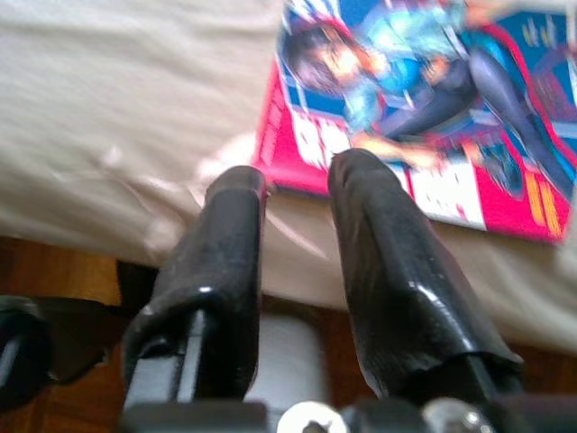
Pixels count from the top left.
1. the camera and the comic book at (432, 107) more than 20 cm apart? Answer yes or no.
yes
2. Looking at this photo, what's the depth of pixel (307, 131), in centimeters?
24.4 cm
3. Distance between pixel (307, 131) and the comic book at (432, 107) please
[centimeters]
8.8 cm
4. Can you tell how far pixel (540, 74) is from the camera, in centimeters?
24.0 cm
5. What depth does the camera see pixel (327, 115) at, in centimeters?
24.6 cm
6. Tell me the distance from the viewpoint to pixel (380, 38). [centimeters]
25.0 cm
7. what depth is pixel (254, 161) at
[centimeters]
24.3 cm
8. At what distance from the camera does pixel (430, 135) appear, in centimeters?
24.3 cm
